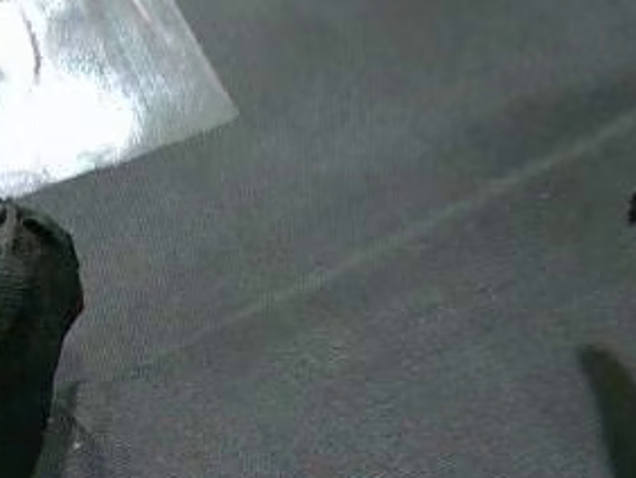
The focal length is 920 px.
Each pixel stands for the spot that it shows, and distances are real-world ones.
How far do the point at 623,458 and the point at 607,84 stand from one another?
7.5 centimetres

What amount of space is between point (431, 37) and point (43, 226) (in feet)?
0.368

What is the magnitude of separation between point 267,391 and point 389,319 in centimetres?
2.3

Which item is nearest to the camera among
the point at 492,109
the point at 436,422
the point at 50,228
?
the point at 50,228

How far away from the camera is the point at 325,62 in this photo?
182mm

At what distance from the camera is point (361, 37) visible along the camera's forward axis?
0.613 ft

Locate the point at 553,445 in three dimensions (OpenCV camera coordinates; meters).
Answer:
(0.034, 0.030, 0.139)

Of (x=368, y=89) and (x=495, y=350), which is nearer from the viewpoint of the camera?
(x=495, y=350)

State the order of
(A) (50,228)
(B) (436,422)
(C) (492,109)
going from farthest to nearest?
(C) (492,109) > (B) (436,422) > (A) (50,228)

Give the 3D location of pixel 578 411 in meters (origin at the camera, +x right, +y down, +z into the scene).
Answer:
(0.039, 0.025, 0.142)

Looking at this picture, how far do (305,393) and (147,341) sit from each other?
2.6 centimetres

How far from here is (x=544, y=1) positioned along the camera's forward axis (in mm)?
193

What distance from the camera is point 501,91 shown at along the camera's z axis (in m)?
0.178

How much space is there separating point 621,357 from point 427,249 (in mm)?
35

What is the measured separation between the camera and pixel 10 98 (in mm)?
175

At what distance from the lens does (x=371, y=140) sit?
17.1 cm

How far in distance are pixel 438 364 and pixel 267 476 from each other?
0.103 ft

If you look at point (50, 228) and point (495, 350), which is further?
point (495, 350)

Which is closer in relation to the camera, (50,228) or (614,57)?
(50,228)

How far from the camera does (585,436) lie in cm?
14.1

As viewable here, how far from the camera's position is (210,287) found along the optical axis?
0.499 ft

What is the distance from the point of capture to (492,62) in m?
0.183

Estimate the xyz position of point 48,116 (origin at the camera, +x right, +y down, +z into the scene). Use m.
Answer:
(-0.051, -0.023, 0.173)
